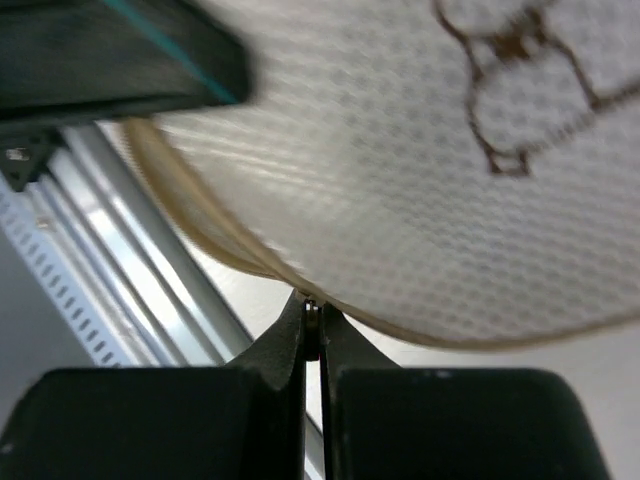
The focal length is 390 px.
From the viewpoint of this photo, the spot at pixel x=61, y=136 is 285 millimetres away.
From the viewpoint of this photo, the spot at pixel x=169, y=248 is 266 millimetres away.
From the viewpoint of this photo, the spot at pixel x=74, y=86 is 81 millimetres away.
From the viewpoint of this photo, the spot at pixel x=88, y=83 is 81 millimetres away.
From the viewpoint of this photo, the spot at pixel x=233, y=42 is 80 millimetres away.
